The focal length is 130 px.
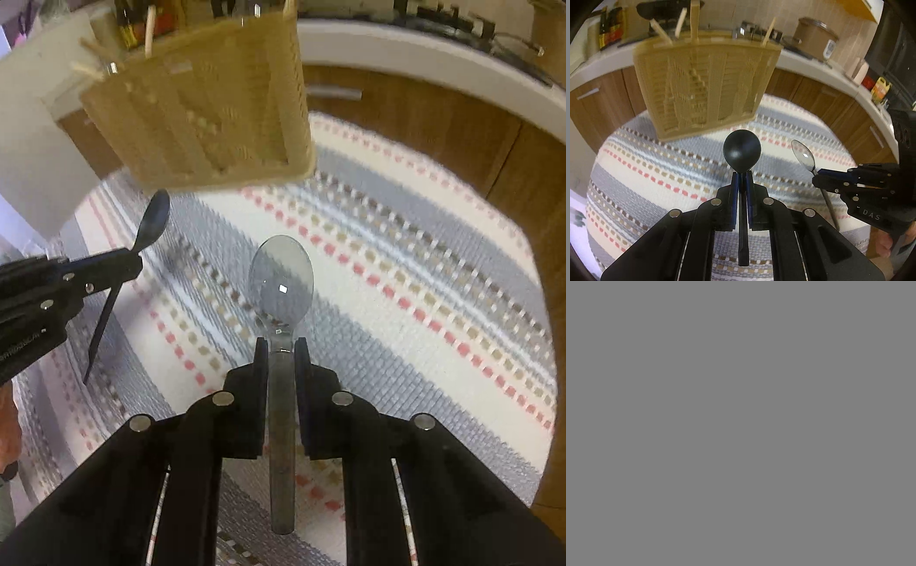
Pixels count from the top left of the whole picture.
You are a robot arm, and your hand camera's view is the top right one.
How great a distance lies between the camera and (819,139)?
26.6 cm

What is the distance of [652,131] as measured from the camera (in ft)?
0.627

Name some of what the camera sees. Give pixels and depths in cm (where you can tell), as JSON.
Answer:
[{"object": "black spoon", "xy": [742, 151], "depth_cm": 12.7}, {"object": "clear spoon", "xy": [803, 154]}, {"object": "white counter", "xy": [818, 65]}]

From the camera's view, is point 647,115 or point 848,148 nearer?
point 647,115

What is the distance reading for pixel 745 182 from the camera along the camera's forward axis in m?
0.117

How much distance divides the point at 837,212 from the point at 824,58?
79.0cm

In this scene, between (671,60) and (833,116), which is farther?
(833,116)

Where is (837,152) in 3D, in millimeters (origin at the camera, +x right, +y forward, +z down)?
(224, 258, 22)

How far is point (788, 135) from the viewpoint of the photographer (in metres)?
0.250

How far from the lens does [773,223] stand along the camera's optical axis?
0.060m

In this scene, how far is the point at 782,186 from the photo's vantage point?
186 millimetres

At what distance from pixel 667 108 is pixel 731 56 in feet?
0.317

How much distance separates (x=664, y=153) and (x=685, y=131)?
4.8 centimetres

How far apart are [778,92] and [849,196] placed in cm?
42.9

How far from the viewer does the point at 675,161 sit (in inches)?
6.84

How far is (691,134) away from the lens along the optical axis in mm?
198

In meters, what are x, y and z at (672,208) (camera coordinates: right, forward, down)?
(-0.088, 0.136, 0.082)

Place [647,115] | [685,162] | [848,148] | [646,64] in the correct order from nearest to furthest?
1. [646,64]
2. [685,162]
3. [647,115]
4. [848,148]
